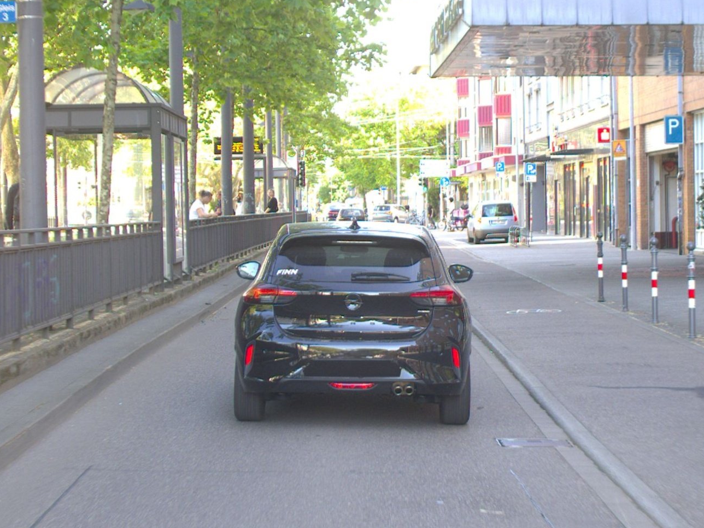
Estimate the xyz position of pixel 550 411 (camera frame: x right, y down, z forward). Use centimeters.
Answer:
(155, 115, 1463)

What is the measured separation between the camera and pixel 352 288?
41.0ft

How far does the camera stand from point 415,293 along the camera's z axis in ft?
41.2

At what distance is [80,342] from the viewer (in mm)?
16347

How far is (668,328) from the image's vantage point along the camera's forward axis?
2243 cm

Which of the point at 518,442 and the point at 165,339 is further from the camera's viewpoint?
the point at 165,339

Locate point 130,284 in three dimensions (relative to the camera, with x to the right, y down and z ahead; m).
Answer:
(-2.47, 0.22, 20.90)

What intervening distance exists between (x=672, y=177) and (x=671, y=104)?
337 centimetres

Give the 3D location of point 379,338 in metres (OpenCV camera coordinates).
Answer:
(0.18, 0.49, 12.33)

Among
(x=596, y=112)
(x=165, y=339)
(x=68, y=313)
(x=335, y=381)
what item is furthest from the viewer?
(x=596, y=112)

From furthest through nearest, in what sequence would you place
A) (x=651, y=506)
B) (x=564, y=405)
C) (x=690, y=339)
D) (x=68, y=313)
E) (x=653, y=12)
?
(x=653, y=12), (x=690, y=339), (x=68, y=313), (x=564, y=405), (x=651, y=506)

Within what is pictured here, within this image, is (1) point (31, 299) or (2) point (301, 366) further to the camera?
(1) point (31, 299)

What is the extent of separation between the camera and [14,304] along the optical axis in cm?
1422

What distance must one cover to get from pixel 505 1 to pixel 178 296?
9.88 m

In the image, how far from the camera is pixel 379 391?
1235 centimetres

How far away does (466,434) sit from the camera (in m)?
12.9

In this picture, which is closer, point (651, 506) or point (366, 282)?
point (651, 506)

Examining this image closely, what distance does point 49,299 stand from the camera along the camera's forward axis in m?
15.9

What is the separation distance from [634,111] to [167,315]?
41.9 m

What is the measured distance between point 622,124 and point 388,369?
52680 mm

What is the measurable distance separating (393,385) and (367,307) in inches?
21.0

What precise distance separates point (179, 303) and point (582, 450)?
12547 mm

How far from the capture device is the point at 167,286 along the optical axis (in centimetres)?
2474
